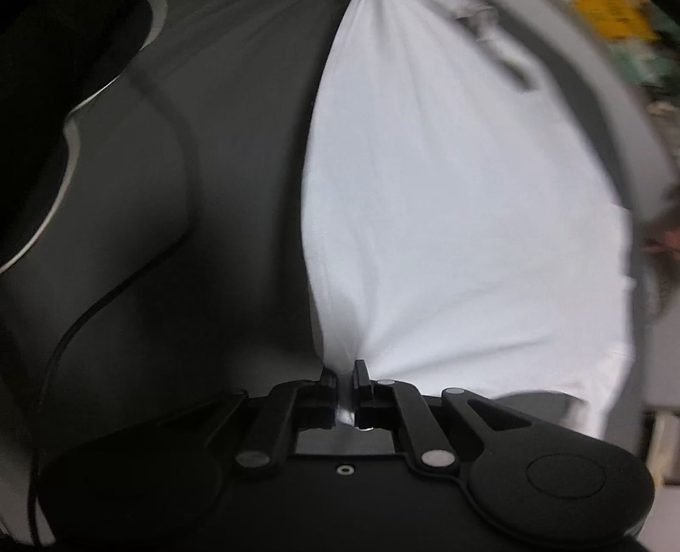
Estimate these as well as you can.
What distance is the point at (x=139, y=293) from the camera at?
Close to 16.3 centimeters.
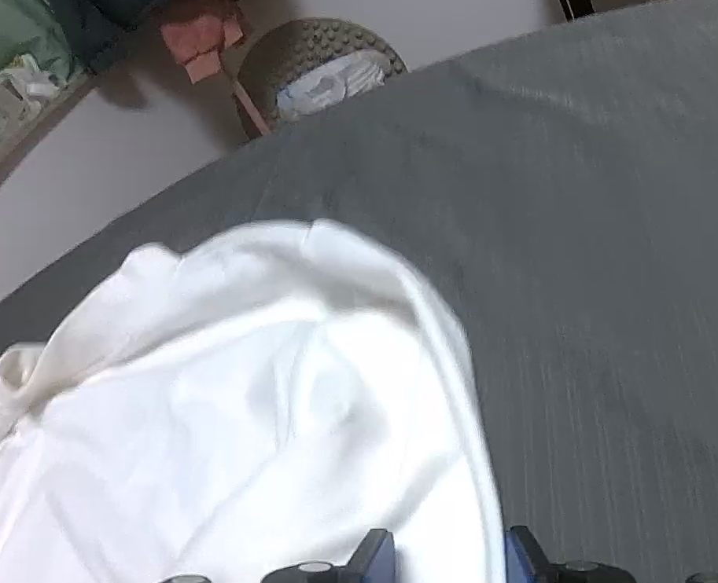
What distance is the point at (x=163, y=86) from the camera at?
Close to 151.2 centimeters.
